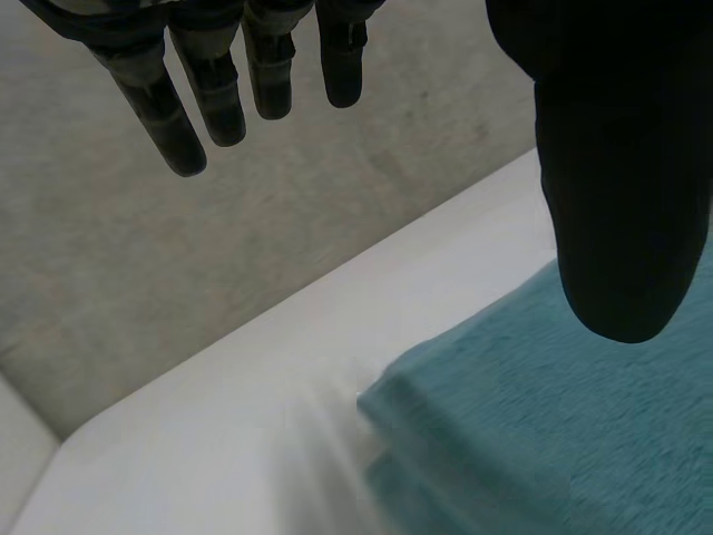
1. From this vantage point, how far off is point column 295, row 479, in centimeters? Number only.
29.9
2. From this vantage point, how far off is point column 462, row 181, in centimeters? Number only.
73.0
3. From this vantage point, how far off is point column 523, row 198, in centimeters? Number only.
59.3
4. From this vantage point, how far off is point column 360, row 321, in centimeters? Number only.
48.4
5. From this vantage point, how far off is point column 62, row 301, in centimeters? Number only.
56.8
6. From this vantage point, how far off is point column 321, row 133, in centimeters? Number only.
64.2
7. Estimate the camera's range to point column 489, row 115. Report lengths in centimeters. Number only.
72.7
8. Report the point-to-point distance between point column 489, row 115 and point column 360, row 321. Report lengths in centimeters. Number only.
45.4
